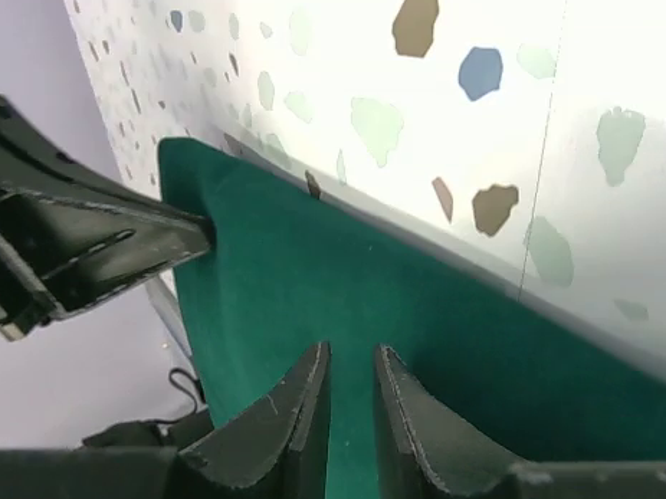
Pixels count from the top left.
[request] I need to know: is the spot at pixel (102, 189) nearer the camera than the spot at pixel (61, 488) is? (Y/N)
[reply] N
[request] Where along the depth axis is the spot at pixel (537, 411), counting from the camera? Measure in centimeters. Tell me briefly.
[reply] 12.7 cm.
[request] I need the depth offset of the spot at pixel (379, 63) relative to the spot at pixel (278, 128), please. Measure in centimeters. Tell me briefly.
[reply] Close to -7.7 cm.
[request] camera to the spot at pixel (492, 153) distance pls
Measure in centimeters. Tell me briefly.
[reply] Somewhere near 14.2 cm.
